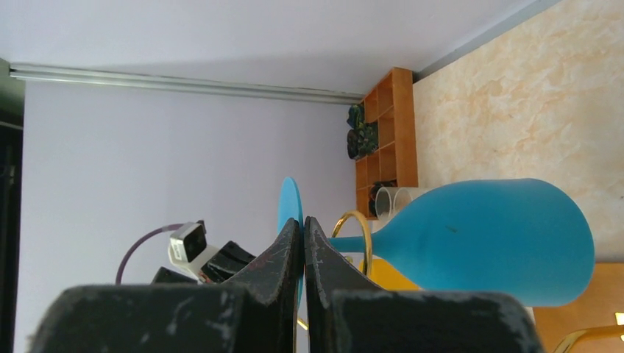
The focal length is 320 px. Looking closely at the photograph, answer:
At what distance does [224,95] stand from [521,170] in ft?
2.409

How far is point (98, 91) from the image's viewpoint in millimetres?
823

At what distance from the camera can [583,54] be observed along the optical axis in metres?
0.365

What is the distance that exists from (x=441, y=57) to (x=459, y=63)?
0.250 ft

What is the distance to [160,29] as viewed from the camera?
1.934 feet

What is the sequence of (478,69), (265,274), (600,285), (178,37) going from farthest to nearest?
(178,37) > (478,69) > (600,285) > (265,274)

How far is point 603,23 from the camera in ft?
1.138

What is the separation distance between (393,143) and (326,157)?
0.856ft

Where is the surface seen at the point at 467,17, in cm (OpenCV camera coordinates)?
(25.1, -26.1, 50.9)

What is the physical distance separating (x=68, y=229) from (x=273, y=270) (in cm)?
95.7

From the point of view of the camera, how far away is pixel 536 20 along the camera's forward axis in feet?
1.396

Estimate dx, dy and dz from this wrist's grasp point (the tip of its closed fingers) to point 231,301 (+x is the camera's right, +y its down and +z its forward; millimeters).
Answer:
(-4, -8, -116)

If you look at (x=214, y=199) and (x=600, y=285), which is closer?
(x=600, y=285)

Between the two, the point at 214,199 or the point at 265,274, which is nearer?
the point at 265,274

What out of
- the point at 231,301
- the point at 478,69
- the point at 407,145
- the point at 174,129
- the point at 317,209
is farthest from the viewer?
the point at 317,209

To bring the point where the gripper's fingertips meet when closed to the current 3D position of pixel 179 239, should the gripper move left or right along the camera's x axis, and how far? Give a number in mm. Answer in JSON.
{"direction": "left", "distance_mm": 170}

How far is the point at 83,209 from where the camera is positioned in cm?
81.5

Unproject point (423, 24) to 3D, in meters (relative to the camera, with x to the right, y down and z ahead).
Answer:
(0.190, -0.264, 0.541)

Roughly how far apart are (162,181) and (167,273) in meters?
0.463

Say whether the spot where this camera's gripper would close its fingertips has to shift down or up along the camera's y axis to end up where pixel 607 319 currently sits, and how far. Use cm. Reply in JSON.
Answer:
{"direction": "down", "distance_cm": 12.2}

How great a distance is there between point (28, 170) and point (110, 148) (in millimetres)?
195

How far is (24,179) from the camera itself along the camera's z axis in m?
0.788

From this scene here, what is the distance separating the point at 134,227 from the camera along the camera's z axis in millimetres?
841

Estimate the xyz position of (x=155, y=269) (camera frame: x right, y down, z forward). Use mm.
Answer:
(-423, 245, 853)

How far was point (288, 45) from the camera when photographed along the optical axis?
2.101 feet

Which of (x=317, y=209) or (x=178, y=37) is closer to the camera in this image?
(x=178, y=37)

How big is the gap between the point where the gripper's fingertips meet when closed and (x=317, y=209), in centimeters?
80.1
